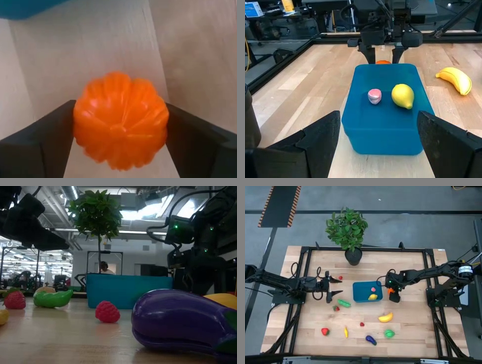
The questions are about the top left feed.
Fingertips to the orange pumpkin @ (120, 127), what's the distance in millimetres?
29 millimeters.
